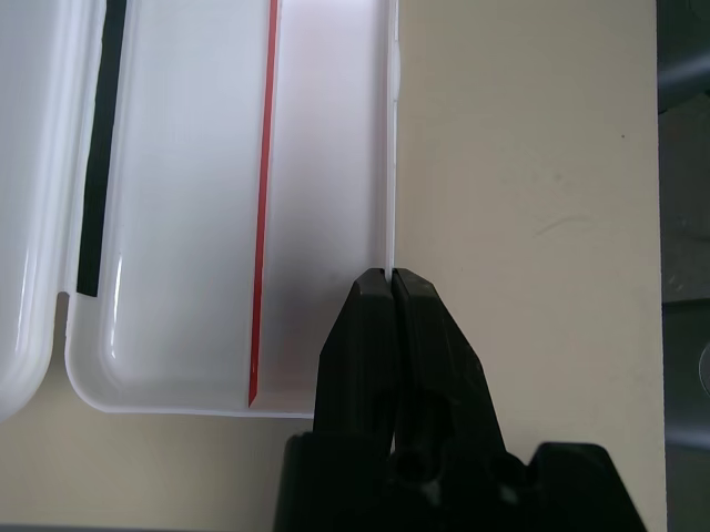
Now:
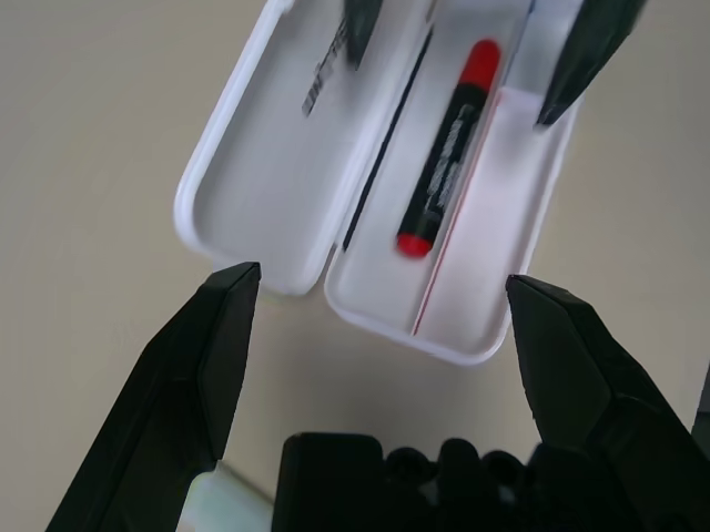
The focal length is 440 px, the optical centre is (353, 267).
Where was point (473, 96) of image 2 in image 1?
out of view
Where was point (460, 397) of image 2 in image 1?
hidden
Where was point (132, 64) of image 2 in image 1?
out of view
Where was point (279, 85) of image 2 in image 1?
out of view
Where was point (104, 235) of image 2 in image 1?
out of view
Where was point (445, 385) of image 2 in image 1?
hidden
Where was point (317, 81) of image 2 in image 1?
out of view
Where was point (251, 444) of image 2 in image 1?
out of view
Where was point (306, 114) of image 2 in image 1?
out of view
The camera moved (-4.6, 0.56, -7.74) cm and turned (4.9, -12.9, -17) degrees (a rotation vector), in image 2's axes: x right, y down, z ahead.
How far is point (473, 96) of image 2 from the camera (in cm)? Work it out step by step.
Same point in image 1: out of view, so can't triangulate
Estimated depth ~ 22.2 cm
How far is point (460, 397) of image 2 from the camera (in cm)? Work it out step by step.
Same point in image 1: hidden, so can't triangulate
Estimated depth ~ 19.6 cm
